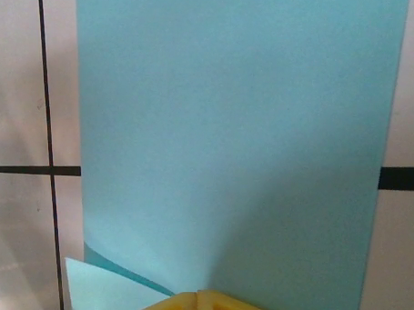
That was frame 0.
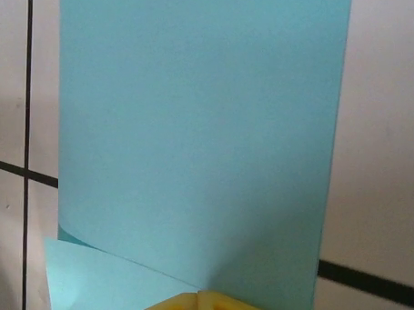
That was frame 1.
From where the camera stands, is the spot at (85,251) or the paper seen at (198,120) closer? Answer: The paper seen at (198,120).
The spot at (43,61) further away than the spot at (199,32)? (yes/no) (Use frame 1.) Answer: Yes.
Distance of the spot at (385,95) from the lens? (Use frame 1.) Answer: 6.9 centimeters.
